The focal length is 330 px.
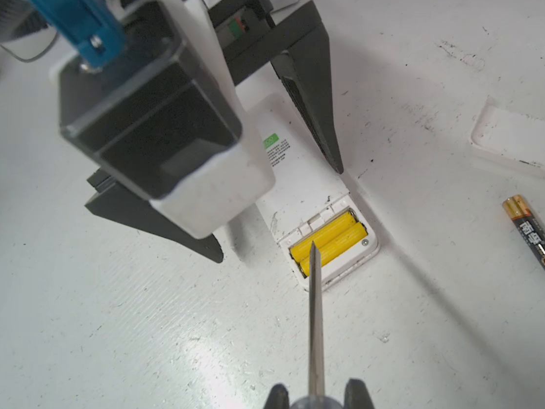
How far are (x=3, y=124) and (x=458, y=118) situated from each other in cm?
47.5

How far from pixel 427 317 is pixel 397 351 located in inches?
0.94

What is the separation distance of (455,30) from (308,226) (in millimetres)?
182

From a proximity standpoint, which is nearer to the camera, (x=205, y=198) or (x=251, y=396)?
(x=205, y=198)

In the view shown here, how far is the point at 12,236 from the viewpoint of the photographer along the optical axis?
32.5 centimetres

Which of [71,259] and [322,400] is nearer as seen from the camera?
[322,400]

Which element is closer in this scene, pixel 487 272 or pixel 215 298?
pixel 487 272

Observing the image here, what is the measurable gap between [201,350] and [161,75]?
0.18 metres

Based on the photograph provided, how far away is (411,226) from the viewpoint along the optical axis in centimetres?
19.0

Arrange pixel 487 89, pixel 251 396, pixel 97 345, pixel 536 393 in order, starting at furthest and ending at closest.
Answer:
pixel 97 345, pixel 487 89, pixel 251 396, pixel 536 393

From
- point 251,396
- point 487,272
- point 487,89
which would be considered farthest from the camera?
point 487,89

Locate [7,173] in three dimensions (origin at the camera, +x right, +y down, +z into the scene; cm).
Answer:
(-26.7, -2.7, 37.1)

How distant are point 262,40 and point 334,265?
0.12m

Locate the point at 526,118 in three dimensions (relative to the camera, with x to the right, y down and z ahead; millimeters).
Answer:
(158, -50, 189)

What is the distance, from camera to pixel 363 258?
19.0 cm

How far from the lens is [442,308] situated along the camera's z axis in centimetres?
16.6

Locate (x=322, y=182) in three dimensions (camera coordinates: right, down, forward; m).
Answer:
(0.036, -0.013, 0.218)

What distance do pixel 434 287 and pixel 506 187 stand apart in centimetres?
7.1

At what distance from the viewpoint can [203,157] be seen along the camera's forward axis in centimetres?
7.9

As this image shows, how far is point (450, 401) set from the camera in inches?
5.82

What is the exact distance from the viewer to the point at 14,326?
0.28 m

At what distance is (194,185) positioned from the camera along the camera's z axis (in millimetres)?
83

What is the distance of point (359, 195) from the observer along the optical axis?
211mm
